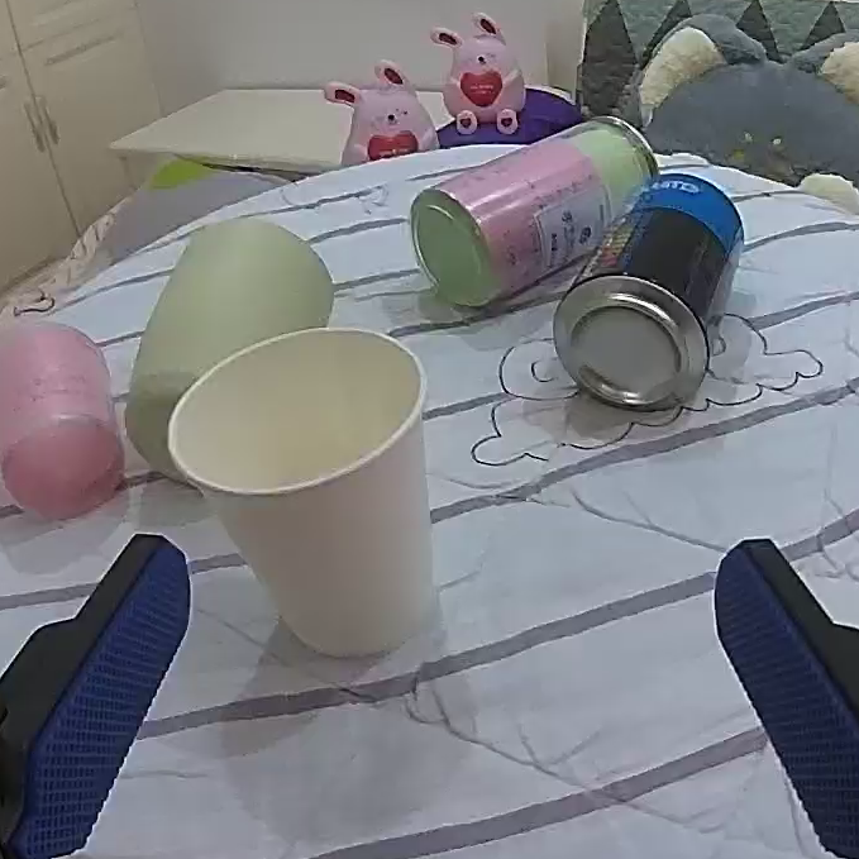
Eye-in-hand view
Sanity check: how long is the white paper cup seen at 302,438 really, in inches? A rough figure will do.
~4 inches
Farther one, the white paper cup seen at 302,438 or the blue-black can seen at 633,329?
the blue-black can
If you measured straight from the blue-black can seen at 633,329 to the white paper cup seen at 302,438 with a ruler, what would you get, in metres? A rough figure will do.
~0.13 metres
